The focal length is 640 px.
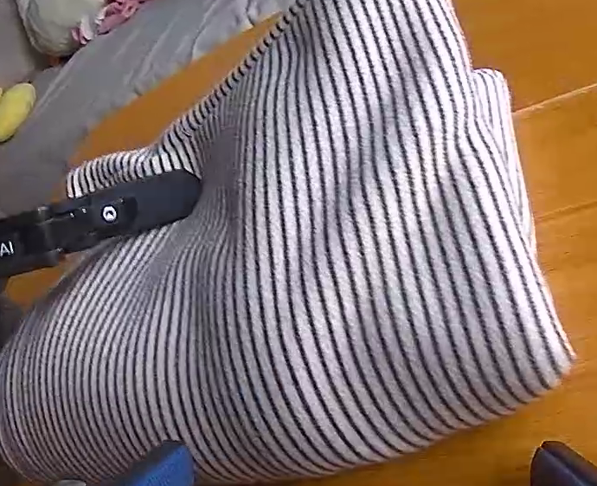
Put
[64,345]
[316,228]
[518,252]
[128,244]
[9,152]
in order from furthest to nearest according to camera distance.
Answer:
1. [9,152]
2. [128,244]
3. [64,345]
4. [316,228]
5. [518,252]

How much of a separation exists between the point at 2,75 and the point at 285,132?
2.045 meters

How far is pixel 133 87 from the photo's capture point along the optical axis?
109.8 cm

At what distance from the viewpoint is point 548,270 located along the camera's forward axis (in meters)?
0.195

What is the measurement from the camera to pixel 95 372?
18.9cm

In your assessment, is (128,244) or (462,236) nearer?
(462,236)

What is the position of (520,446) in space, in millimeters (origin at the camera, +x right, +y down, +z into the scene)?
(60, 55, 162)

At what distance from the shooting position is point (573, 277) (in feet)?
0.613

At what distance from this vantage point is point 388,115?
0.180 m

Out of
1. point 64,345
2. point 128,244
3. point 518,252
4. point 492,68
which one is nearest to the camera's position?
point 518,252

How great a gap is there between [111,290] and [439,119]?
11.9 cm

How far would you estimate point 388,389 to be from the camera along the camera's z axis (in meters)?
0.158

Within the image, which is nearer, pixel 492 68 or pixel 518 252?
pixel 518 252

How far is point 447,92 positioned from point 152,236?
0.382 feet

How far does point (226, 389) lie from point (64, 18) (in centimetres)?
163.1

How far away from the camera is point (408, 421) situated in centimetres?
16.0

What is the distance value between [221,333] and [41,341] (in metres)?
0.073

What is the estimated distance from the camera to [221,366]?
6.74 inches

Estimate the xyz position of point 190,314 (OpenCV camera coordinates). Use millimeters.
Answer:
(-32, 20, 187)

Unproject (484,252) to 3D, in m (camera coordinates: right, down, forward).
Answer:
(0.044, 0.002, 0.150)

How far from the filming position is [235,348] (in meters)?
0.169
